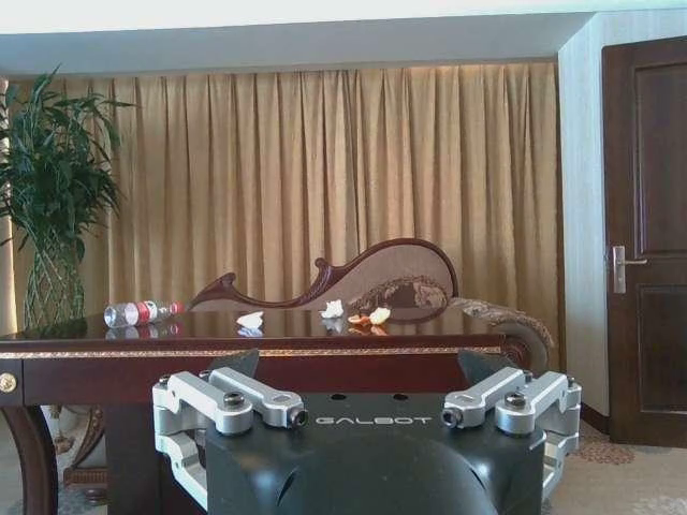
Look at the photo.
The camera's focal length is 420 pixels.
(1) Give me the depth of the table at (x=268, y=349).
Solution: 0.94 meters.
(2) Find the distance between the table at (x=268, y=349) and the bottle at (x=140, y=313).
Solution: 0.42 meters.
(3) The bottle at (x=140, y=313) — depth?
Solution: 1.12 meters.
